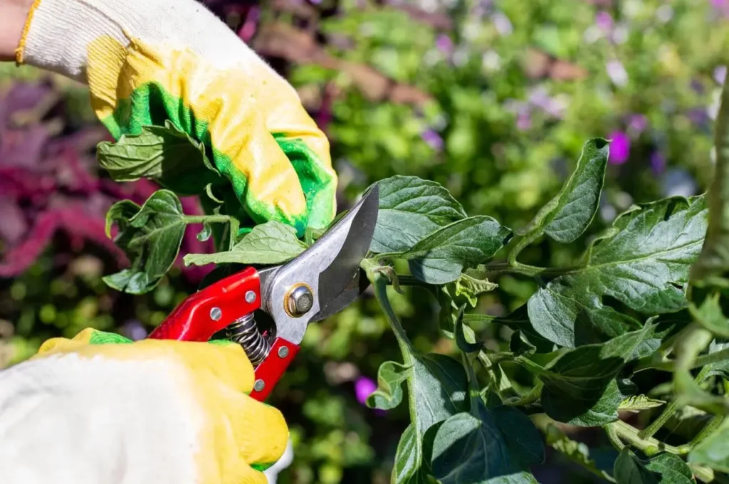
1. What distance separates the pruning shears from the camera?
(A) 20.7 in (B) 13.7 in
(A) 20.7 in
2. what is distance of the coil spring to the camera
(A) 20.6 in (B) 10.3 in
(A) 20.6 in
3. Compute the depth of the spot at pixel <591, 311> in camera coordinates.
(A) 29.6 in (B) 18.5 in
(B) 18.5 in
